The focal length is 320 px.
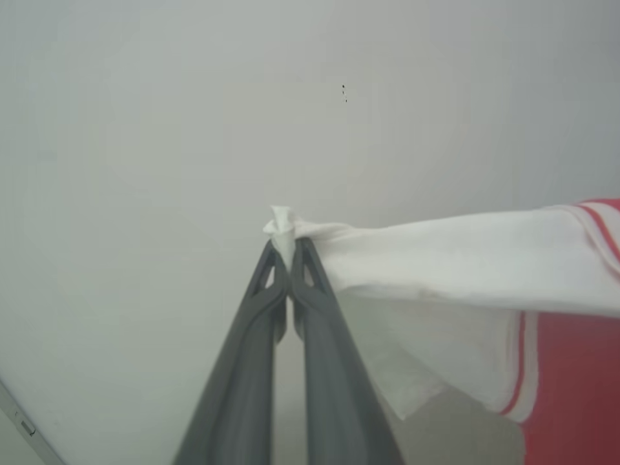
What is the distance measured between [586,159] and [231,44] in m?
0.747

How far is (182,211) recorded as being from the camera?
546mm

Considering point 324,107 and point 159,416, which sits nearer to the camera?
point 324,107

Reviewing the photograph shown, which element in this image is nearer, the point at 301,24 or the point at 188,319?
the point at 301,24

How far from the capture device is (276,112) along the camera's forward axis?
538 millimetres

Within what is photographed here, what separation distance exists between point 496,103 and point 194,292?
67.3cm

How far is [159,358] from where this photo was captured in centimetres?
59.8

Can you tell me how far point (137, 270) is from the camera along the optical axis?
21.78 inches

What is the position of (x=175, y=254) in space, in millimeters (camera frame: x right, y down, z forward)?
(-241, 39, 559)

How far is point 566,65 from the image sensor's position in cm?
60.4

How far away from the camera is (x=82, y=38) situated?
464mm

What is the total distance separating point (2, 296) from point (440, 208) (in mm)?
811

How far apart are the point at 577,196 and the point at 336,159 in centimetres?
53.8

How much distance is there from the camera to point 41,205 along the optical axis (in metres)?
0.501

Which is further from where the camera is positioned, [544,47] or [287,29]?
[544,47]

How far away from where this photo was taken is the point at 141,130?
0.507 metres

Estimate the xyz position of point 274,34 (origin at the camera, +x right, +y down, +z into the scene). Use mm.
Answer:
(-60, -330, 512)

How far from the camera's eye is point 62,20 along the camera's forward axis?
0.453m

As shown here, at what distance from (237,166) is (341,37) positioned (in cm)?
28.6

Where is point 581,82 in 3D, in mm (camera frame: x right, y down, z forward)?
(549, -304, 617)

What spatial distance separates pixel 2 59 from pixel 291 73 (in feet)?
1.490
